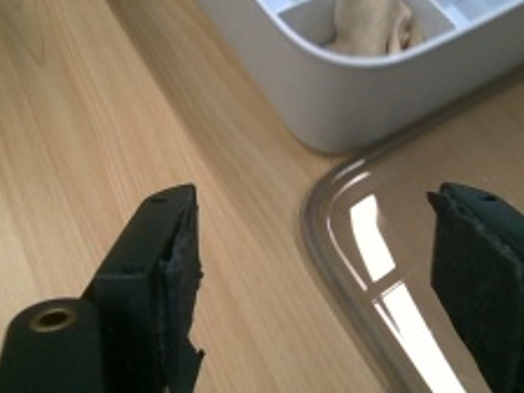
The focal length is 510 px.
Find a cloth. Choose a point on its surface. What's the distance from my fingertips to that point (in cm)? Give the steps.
Where the fingertips would meet: pixel (313, 216), depth ≈ 11.2 cm
Cloth: pixel (377, 31), depth ≈ 22.4 cm
Ahead = object depth - fingertip depth = 22.4 - 11.2 = 11.2 cm
Right of the fingertips ≈ 3.7 cm
Down from the fingertips ≈ -7.5 cm
Straight-line distance = √(ahead² + right² + down²) = √(11.2² + 3.7² + (-7.5)²) = 14.0 cm
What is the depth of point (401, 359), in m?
0.215
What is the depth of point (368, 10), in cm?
22.1
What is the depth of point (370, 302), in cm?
22.5
